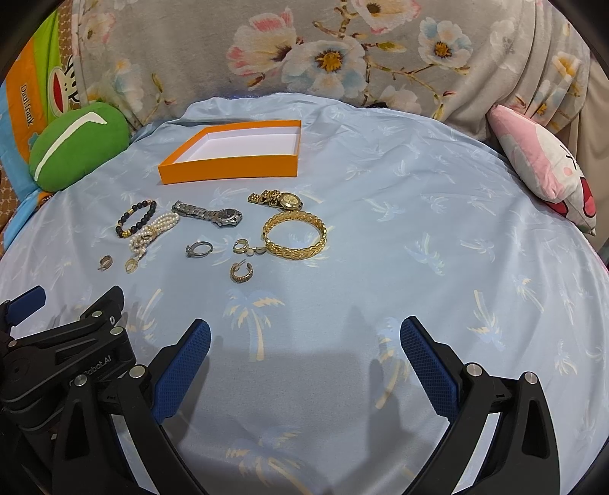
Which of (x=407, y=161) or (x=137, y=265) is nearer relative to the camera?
(x=137, y=265)

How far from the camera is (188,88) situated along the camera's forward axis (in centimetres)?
46.6

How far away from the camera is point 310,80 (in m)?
0.487

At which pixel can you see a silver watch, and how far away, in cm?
[207, 213], 23.1 cm

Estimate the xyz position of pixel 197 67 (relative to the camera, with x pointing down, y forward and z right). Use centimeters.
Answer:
(-49.5, 41.9, -28.4)

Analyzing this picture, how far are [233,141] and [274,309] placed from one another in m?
0.384

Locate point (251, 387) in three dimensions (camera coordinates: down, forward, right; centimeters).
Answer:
(7.5, 11.7, -3.1)

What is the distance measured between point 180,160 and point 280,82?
0.361 meters

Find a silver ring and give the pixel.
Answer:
(198, 249)

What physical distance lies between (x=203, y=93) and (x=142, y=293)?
0.600m

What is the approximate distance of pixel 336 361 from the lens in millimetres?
131

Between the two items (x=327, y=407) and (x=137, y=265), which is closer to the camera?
(x=327, y=407)

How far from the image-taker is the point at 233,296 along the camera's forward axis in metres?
0.164

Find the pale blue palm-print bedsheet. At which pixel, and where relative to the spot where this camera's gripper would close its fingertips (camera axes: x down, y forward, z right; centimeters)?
[418,266], offset (-2.7, 5.7, 9.6)

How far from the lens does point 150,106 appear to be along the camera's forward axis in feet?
1.570

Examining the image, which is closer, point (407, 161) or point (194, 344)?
point (194, 344)

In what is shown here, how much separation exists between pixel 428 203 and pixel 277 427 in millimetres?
282

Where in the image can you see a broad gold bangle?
(295, 235)

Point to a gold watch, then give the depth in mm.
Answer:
(275, 200), 242 mm

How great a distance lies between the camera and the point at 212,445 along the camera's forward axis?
3.49 inches

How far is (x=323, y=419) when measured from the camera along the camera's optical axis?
0.105 m

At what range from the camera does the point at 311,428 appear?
10.1 cm
